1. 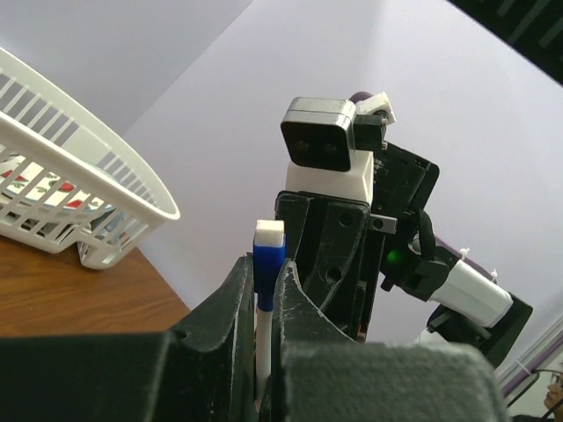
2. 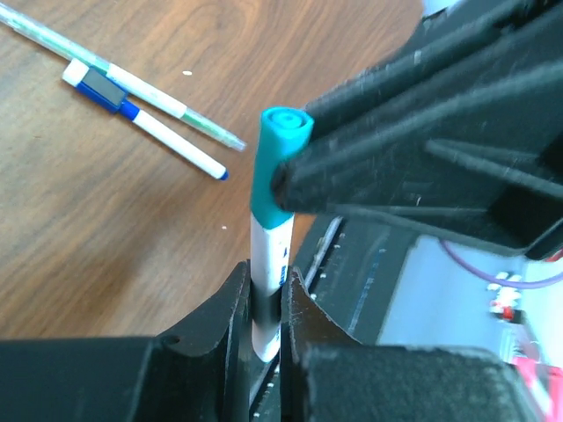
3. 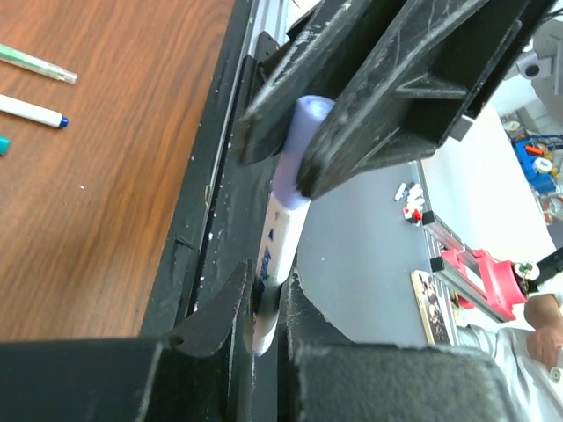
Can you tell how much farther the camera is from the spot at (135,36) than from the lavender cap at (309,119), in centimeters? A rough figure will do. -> 25 centimetres
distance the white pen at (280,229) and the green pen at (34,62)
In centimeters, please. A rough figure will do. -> 24 centimetres
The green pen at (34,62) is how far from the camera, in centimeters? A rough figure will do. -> 24 centimetres
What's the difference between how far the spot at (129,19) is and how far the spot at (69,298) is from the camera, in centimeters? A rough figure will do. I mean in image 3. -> 12 centimetres
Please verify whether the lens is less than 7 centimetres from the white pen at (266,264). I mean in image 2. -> no
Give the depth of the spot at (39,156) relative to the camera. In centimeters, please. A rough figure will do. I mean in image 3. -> 23 centimetres
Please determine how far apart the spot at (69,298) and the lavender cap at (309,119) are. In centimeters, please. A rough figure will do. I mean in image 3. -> 21 centimetres
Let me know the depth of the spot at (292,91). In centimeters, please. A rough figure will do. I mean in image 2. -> 31 centimetres
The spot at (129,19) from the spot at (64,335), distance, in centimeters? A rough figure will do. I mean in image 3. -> 29 centimetres
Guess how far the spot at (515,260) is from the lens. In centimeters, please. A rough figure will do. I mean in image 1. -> 70 centimetres
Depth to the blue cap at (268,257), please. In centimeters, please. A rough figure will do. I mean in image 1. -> 14 centimetres
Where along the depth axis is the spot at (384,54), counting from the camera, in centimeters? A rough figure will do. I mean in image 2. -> 43 centimetres
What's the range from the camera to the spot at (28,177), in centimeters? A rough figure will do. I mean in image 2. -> 17 centimetres
